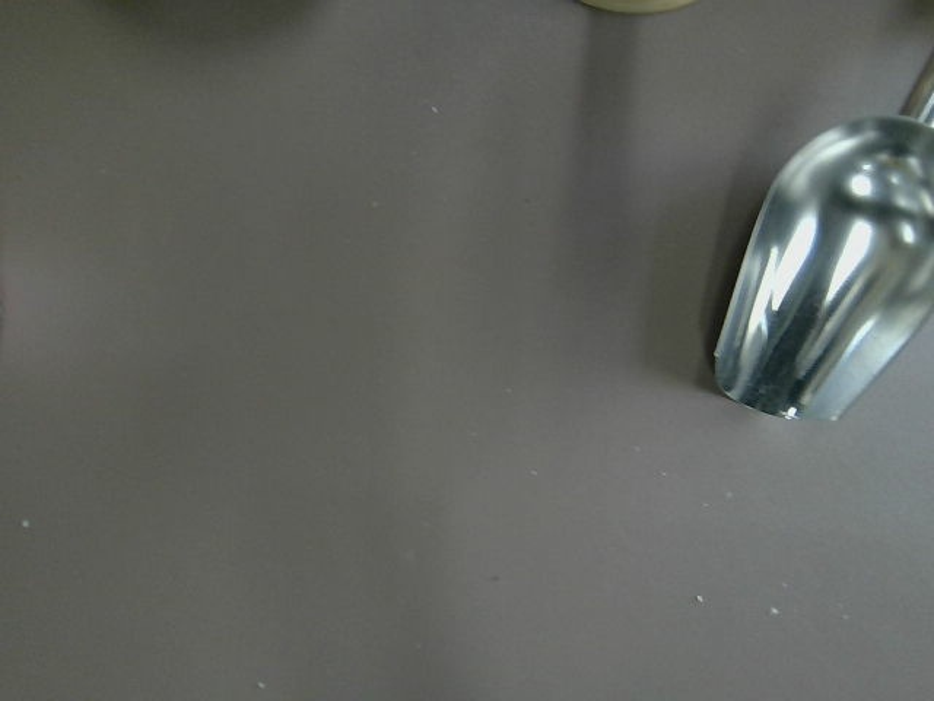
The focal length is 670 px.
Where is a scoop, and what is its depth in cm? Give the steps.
Position in the image: (835, 285)
Edges: (797, 416), (889, 117)
Span in pixels = √((889 - 797)² + (416 - 117)²) = 313 px
Actual span ≈ 14.5 cm
Depth = focal length × actual span / span in pixels = 670 × 14.5 / 313 = 31.0 cm
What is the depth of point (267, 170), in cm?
34.2
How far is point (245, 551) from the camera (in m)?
0.345
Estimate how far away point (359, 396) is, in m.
0.345
